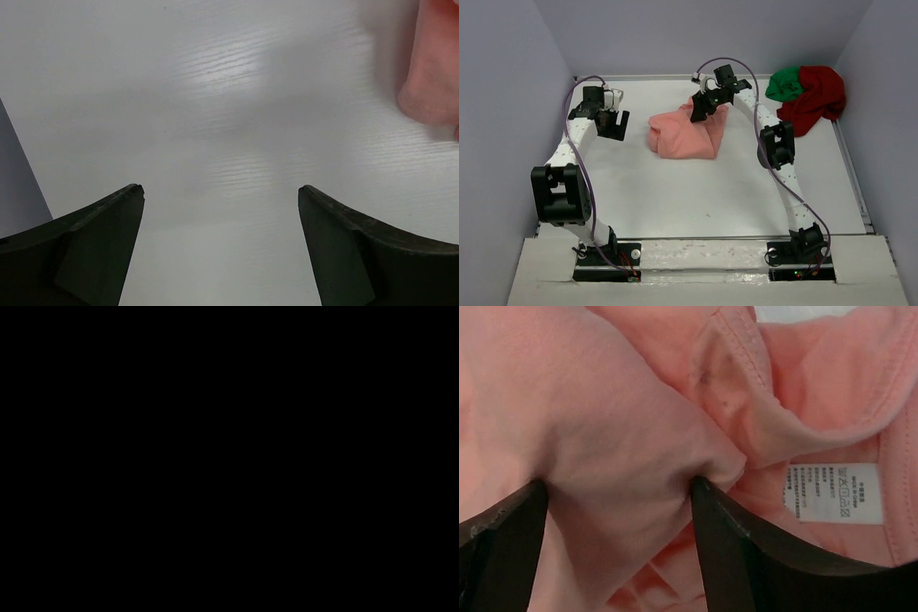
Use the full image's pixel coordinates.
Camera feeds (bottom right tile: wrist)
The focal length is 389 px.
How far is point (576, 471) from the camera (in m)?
0.14
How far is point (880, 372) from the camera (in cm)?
12.7
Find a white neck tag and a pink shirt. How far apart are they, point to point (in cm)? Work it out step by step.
White neck tag: at (834, 491), depth ≈ 15.7 cm
Pink shirt: at (513, 376), depth ≈ 13.3 cm
Difference across the image ≈ 13.0 cm
Depth difference = 15.7 - 13.3 = 2.4 cm
Distance = sqrt(difference across the image^2 + depth difference^2) = sqrt(13.0^2 + 2.4^2) = 13.2 cm
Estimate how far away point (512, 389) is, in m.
0.13
